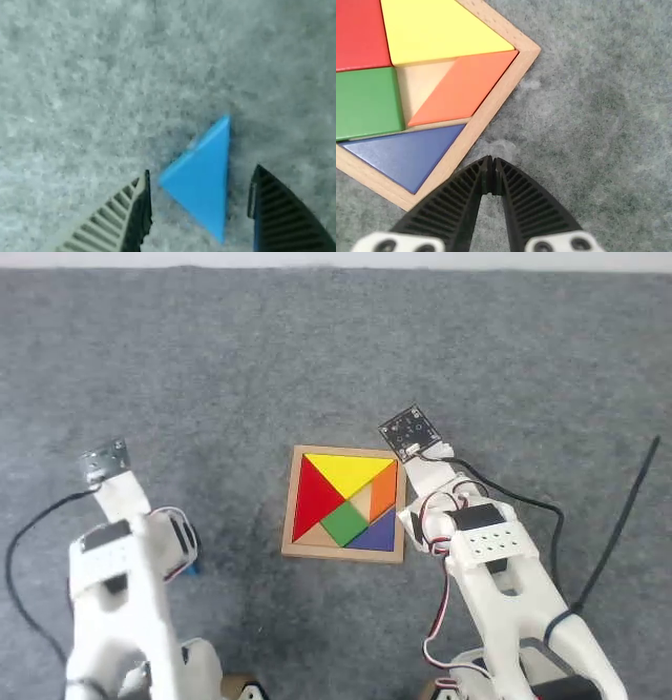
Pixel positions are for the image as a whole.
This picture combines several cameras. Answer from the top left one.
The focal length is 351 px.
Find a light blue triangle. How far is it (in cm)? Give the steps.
Pixel: (202, 177)
Edge pixels: (161, 175), (228, 178)
Apparent span = sqrt((228 - 161)^2 + (178 - 175)^2) = 67 px
Physical span ≈ 2.4 cm
Distance = focal length * physical span / apparent span = 351 * 2.4 / 67 = 12.6 cm
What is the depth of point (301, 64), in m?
0.13
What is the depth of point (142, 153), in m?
0.13
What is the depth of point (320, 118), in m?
0.13
